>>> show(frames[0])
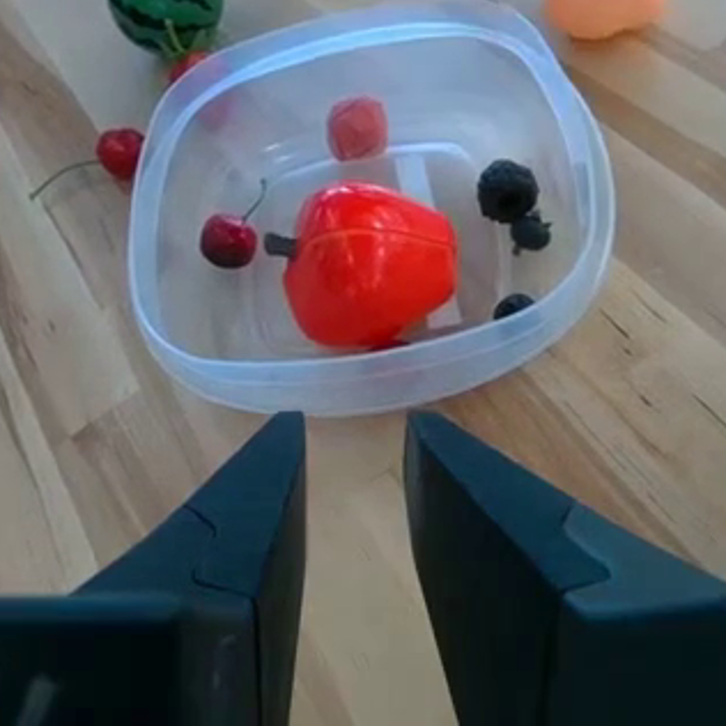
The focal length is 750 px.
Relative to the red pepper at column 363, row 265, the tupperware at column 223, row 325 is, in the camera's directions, 54 mm left, 21 mm down and 55 mm forward.
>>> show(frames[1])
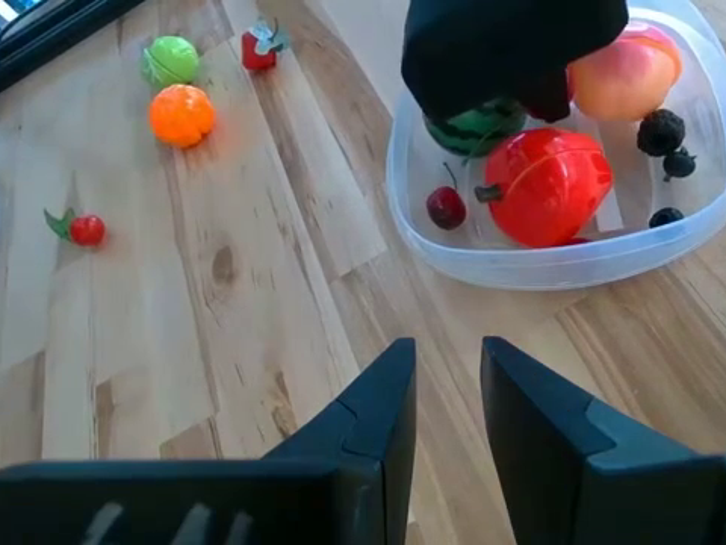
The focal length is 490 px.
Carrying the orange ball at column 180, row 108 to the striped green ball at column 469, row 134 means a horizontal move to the right in the frame.
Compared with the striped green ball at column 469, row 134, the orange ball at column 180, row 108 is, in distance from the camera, farther.
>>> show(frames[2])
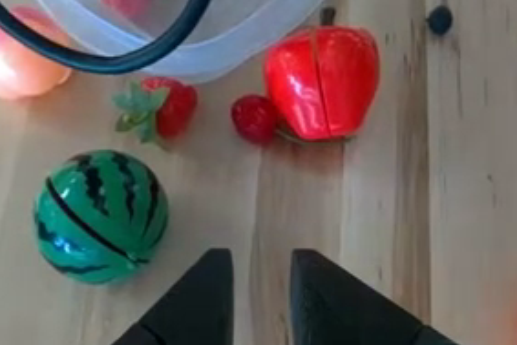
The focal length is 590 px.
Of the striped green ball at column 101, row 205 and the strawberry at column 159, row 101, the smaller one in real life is the strawberry.
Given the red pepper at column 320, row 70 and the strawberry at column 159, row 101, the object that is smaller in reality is the strawberry.
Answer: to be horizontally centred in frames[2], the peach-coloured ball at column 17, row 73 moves right.
